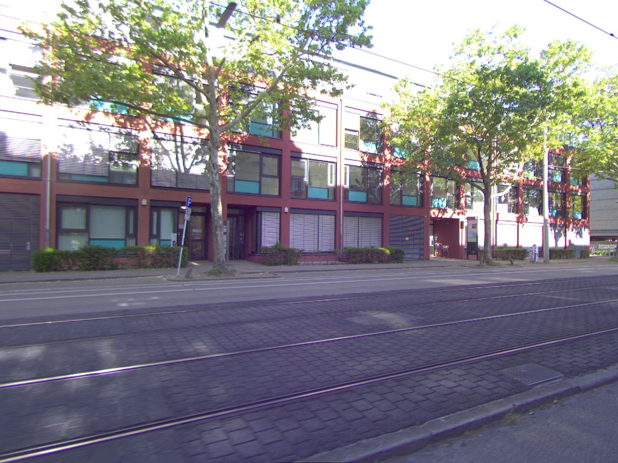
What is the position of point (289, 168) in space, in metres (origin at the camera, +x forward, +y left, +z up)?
(22.45, 1.13, 3.57)

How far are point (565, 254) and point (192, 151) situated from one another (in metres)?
32.5

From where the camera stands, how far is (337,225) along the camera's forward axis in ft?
78.1

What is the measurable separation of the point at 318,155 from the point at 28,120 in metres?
14.3

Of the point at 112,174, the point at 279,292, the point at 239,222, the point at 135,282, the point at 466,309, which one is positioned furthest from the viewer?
the point at 239,222

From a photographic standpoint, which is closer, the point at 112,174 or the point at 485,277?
the point at 485,277

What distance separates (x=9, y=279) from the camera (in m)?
12.4

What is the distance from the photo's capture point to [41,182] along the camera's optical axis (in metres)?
16.6

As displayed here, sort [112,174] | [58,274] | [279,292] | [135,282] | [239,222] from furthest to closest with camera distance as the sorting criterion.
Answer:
[239,222], [112,174], [58,274], [135,282], [279,292]

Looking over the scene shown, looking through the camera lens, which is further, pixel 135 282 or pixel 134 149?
pixel 134 149

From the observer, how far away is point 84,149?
57.3ft

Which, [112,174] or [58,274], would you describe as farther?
[112,174]

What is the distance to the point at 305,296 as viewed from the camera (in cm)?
847

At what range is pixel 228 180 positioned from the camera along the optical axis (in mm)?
25113

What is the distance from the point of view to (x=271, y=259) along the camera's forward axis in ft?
65.7

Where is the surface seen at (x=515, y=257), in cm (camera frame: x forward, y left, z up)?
(2856, -1571, -189)

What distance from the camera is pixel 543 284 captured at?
11.1 meters

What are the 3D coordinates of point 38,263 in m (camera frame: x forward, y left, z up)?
(15.07, 10.52, -1.20)

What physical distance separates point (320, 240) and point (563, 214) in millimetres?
27196

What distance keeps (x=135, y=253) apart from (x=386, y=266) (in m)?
12.1

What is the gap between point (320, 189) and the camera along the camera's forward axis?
2346 centimetres

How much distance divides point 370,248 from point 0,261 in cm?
1785

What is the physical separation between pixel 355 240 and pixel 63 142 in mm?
16427
